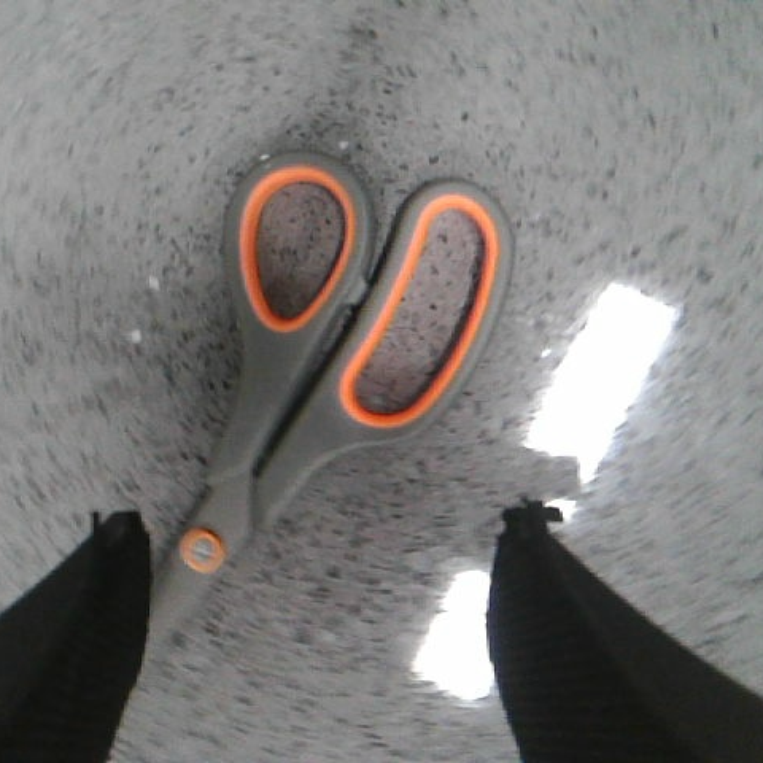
side offset the scissors - left by 5 millimetres
fingertip plane to the scissors - 93 millimetres
